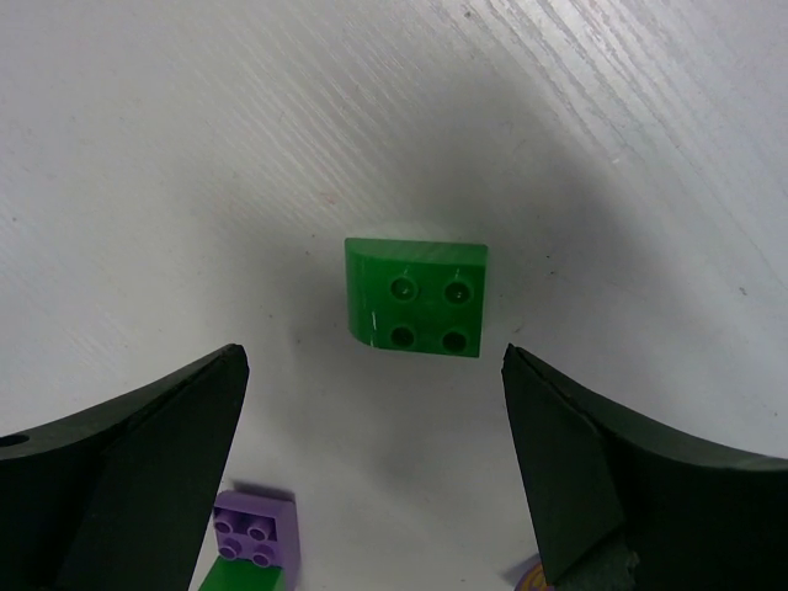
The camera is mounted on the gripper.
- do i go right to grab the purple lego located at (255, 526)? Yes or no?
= no
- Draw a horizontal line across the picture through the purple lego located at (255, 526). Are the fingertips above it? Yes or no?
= yes
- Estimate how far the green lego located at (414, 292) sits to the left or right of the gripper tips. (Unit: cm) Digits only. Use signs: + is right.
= 1.2
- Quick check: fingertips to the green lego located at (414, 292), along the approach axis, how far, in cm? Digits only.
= 1.3
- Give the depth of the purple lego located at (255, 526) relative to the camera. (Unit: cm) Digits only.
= 20.5
